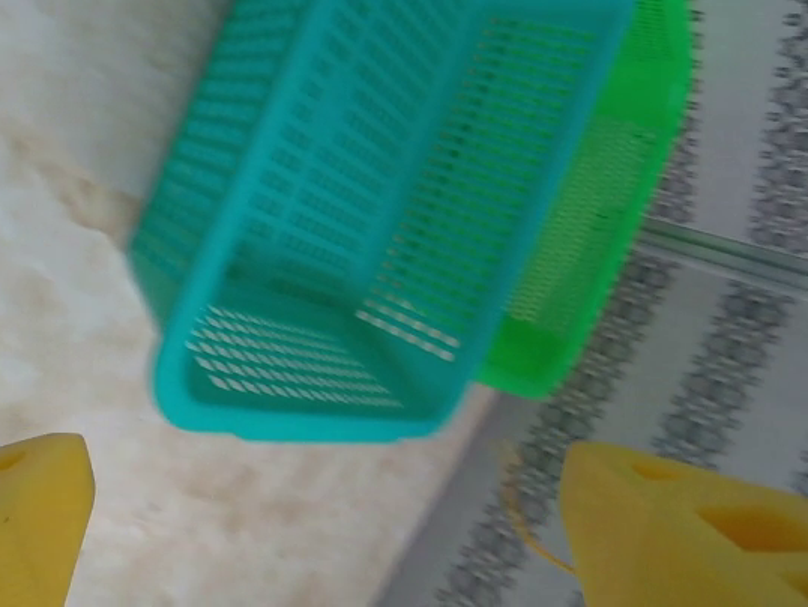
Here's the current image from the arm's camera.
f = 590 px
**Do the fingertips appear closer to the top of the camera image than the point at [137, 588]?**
Yes

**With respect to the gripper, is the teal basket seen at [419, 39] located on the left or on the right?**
Right

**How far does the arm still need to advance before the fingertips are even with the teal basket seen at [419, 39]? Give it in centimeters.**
~37.2 centimeters

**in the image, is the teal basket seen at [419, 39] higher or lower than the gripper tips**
Higher

